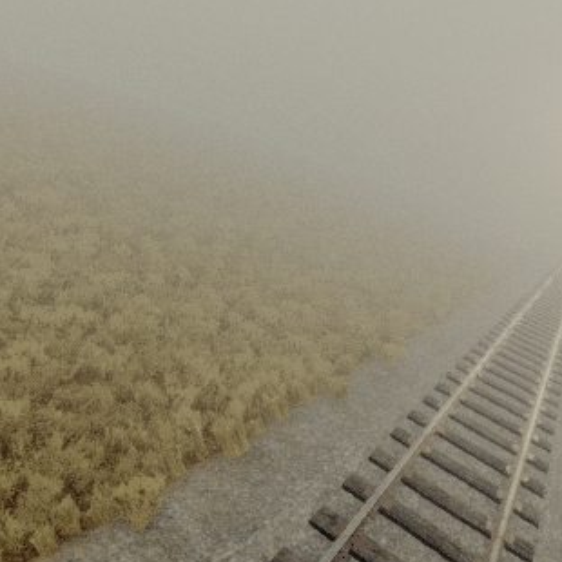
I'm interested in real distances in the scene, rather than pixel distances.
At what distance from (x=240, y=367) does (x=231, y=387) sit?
23.9 inches

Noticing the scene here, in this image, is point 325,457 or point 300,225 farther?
point 300,225

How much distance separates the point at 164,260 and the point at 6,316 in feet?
18.2

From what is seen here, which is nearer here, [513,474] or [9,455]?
[9,455]

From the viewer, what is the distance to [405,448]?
10.4 metres

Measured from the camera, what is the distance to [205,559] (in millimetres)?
6890

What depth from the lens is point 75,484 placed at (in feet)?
24.8

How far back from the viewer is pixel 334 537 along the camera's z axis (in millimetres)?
7634

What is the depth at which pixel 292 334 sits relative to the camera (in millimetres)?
14857

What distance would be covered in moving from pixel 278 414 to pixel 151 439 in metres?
2.38

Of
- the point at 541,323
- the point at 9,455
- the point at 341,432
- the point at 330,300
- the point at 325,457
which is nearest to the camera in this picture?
the point at 9,455

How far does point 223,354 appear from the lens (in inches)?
491

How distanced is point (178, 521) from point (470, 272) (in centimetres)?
2779

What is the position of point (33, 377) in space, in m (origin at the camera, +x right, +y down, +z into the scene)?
(-3.57, 1.31, 8.88)

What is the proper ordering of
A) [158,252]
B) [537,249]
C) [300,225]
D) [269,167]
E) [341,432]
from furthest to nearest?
[537,249], [269,167], [300,225], [158,252], [341,432]

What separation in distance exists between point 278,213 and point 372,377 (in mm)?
16219

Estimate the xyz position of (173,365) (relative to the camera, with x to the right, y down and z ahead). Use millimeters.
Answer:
(-1919, 1398, 10919)

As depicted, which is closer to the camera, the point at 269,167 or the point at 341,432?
the point at 341,432

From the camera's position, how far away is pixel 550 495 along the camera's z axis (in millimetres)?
10797

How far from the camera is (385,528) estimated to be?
8263 millimetres

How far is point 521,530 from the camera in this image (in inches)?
372

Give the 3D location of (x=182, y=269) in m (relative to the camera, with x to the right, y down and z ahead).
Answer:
(-2.61, -0.43, 15.67)
